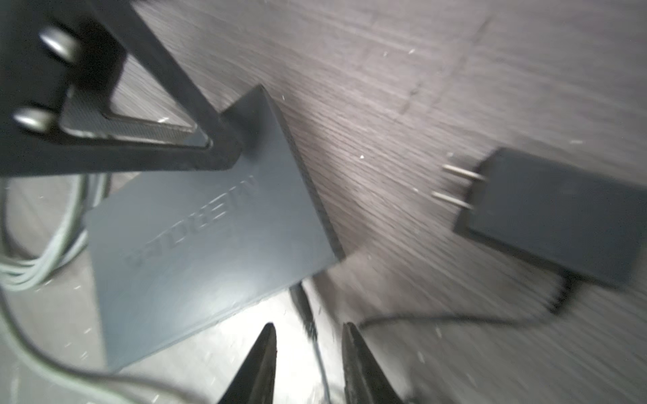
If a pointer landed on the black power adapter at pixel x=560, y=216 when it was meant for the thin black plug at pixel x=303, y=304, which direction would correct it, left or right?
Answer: left
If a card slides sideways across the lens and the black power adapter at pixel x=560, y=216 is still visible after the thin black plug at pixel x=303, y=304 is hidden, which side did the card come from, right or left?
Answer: left
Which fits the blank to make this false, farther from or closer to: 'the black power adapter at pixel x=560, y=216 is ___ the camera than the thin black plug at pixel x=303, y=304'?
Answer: farther from
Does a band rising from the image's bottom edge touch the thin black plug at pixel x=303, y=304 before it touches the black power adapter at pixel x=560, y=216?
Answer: yes
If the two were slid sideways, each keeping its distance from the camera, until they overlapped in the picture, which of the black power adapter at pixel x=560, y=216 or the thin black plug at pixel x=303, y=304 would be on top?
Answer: the black power adapter
